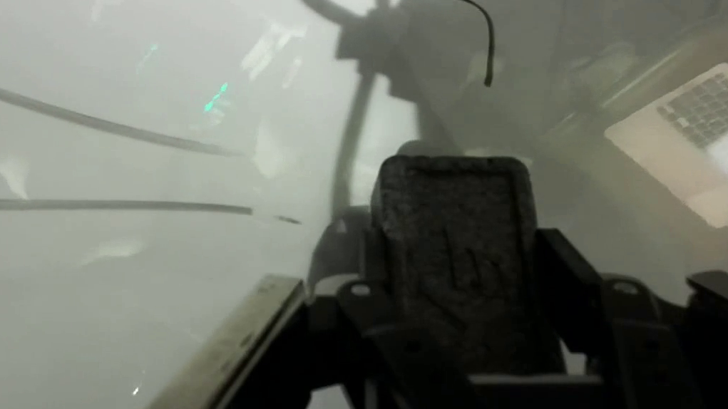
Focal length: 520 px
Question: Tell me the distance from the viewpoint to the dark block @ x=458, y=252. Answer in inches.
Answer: Estimated at 6.0 in.

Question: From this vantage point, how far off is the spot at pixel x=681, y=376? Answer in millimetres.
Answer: Looks like 87 mm.

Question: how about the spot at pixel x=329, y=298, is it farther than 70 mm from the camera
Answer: Yes

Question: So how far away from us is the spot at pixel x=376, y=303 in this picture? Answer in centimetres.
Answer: It's 11.8 cm away.

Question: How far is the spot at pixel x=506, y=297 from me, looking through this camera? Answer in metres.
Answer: Depth: 0.146 m.

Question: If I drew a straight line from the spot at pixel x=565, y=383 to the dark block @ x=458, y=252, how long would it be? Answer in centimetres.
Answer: Best guess: 6.2 cm.

